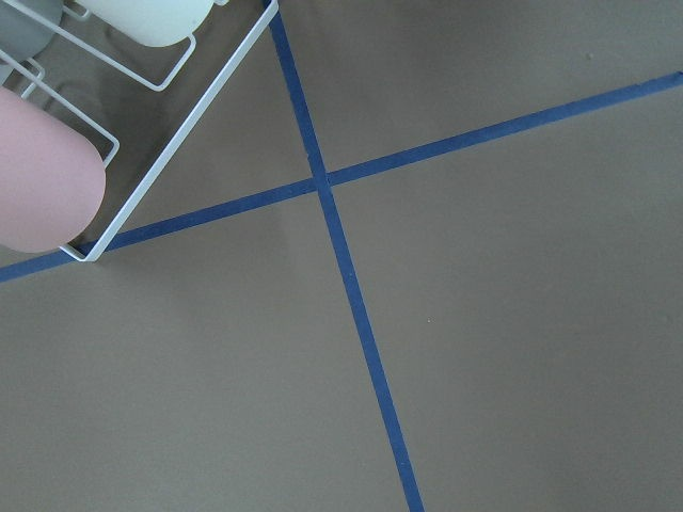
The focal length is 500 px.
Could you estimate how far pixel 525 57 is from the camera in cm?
34.8

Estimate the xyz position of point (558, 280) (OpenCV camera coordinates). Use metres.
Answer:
(0.152, 0.015, 0.347)

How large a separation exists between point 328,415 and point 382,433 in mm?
40

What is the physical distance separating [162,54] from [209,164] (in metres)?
0.084

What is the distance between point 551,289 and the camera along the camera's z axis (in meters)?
0.347

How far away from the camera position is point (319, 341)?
0.348 m

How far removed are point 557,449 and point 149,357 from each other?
11.53 inches

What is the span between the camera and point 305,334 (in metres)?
0.348

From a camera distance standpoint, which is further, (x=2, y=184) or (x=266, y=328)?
(x=266, y=328)

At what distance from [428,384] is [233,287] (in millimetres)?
153

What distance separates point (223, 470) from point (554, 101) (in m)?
0.348

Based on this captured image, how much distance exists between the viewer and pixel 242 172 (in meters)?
0.349

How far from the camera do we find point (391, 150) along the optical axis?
1.142ft

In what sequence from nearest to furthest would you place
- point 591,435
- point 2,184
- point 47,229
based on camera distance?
point 2,184 < point 47,229 < point 591,435

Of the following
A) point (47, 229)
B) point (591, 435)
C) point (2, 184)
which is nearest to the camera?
point (2, 184)

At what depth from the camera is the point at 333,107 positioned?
34.9 cm

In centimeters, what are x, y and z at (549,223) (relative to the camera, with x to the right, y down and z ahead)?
(14.5, -2.5, 34.8)

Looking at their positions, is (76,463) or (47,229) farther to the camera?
(76,463)

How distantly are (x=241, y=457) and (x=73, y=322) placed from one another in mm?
152

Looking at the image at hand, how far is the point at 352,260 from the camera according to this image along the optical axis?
1.143 ft

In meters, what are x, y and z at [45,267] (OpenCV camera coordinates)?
(-0.209, 0.006, 0.349)

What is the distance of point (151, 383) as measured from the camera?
34.8cm
